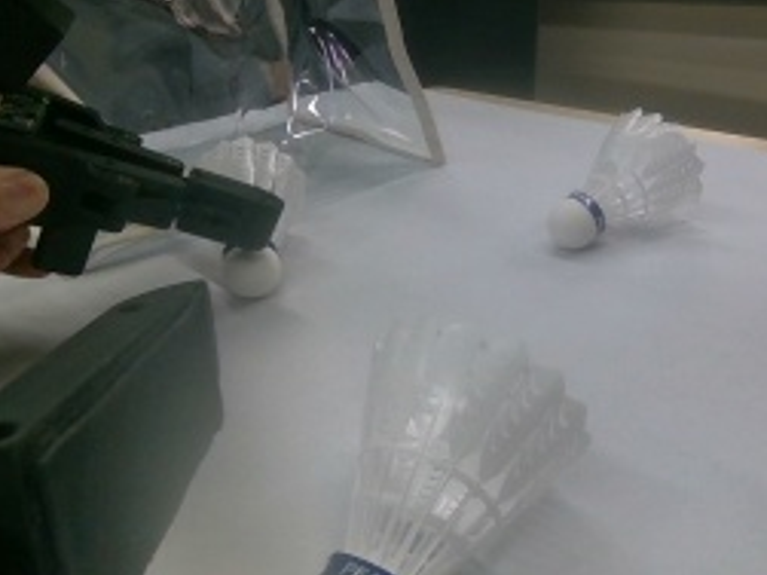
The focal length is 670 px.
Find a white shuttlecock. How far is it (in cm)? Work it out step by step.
Pixel: (643, 191)
Opposite edges: (590, 168), (664, 221)
Apparent span = sqrt((664 - 590)^2 + (221 - 168)^2) = 91 px
Real span ≈ 4.6 cm
Depth = focal length * real span / apparent span = 670 * 4.6 / 91 = 33.9 cm
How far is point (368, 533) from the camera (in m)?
0.143
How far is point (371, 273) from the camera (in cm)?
32.3
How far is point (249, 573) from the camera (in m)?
0.170
